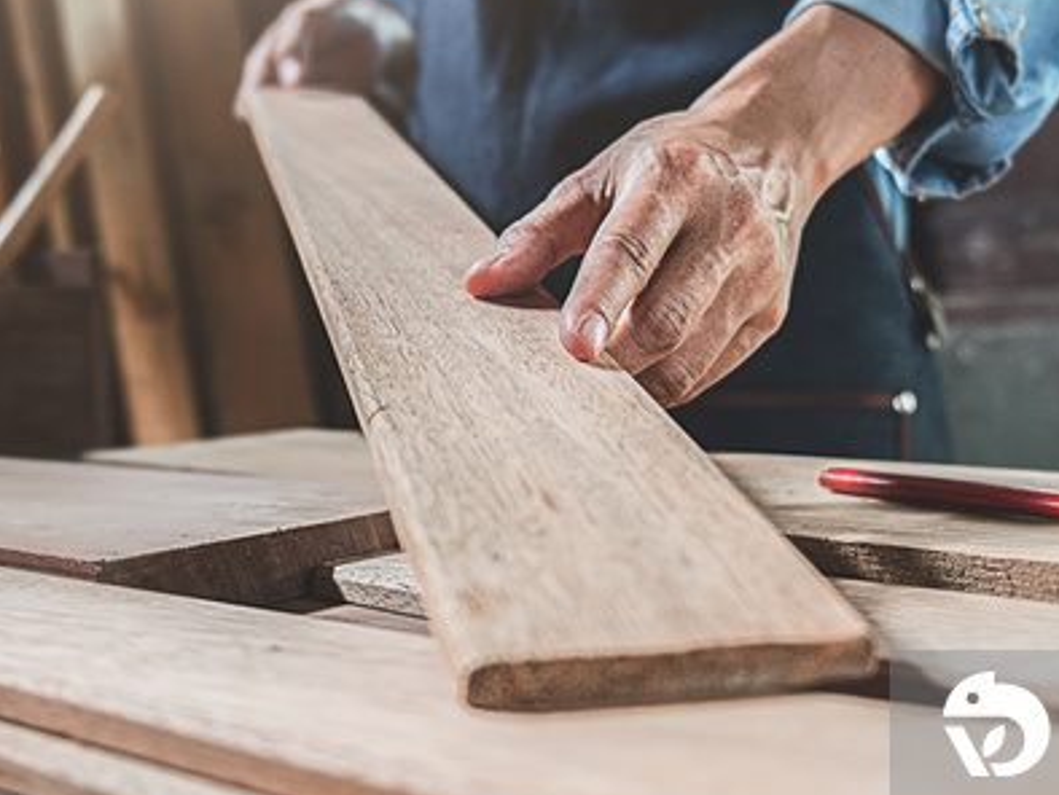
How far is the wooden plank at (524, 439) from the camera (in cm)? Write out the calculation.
Edge pixels: (256, 95), (823, 684)
Actual size ≈ 32.8 cm
Size in pixels = √((823 - 256)² + (684 - 95)²) = 818 px
Focal length ≈ 1240 px
Distance from the camera = focal length · actual size / size in pixels = 1240 · 32.8 / 818 = 49.7 cm
